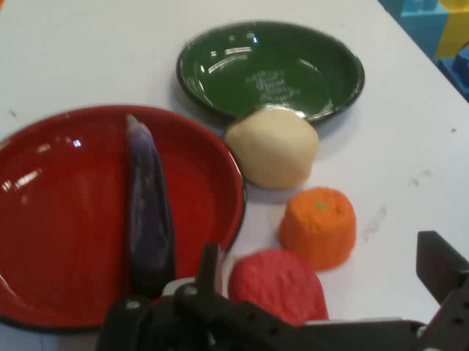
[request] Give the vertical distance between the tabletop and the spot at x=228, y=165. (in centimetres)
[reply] About 3.3 cm
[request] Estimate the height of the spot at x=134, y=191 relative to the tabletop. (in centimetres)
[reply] About 3.4 cm
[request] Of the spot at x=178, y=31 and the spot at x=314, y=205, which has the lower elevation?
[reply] The spot at x=178, y=31
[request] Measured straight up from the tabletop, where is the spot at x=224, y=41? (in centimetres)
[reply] About 2.1 cm
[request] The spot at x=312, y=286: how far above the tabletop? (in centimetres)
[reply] About 6.0 cm
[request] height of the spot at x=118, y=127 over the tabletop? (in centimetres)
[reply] About 2.0 cm
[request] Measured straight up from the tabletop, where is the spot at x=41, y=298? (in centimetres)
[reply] About 0.0 cm
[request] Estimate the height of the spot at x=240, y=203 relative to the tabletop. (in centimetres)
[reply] About 3.5 cm
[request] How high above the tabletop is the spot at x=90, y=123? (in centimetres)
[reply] About 2.5 cm
